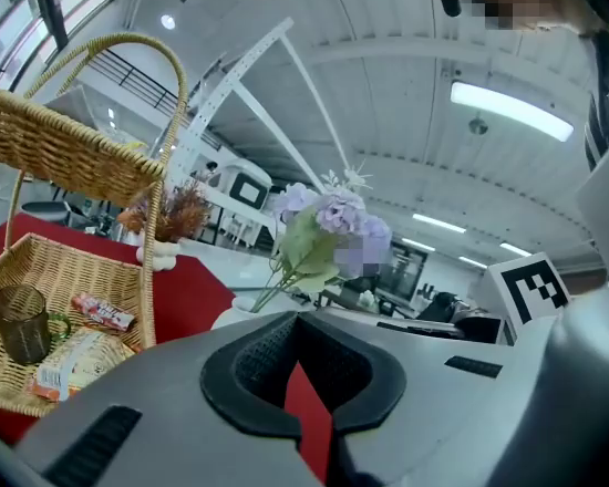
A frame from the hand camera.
The point at (257, 271) has a depth from the camera of 1.30 m.
The vase near (235, 311) appears at a camera distance of 0.17 m.
The distance of the flowers near (324, 221) from the point at (442, 265) is about 5.27 m.
Looking through the camera, the point at (178, 107) is about 0.11 m away.
